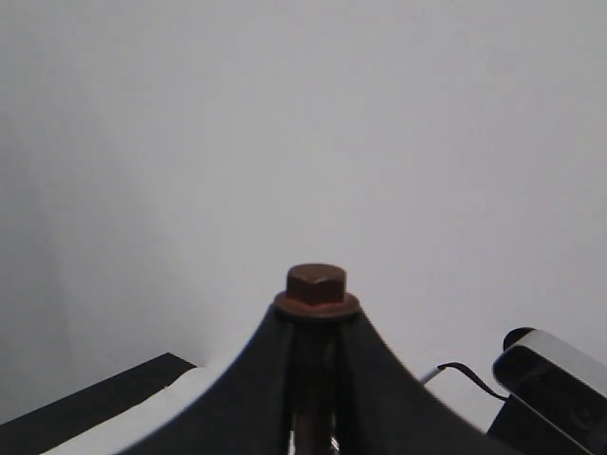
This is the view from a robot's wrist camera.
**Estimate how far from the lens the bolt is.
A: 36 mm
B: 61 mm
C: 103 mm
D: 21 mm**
C

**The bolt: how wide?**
13 mm

